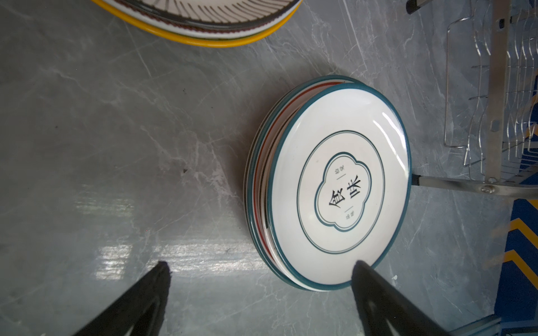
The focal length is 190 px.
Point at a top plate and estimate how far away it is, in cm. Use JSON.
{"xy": [340, 176], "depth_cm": 18.8}
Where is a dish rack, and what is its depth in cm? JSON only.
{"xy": [486, 127], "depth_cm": 38.9}
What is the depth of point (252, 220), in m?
0.151
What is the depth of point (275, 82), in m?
0.184
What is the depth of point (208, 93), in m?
0.159
